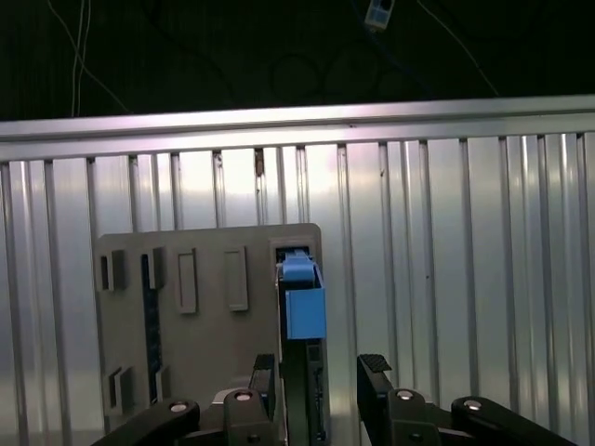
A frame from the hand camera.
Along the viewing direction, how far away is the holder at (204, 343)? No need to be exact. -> approximately 34 cm
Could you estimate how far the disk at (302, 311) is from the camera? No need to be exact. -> approximately 19 cm
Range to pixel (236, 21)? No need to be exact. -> approximately 116 cm
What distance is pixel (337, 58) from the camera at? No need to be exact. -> approximately 118 cm
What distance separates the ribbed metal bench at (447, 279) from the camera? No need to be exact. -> approximately 36 cm
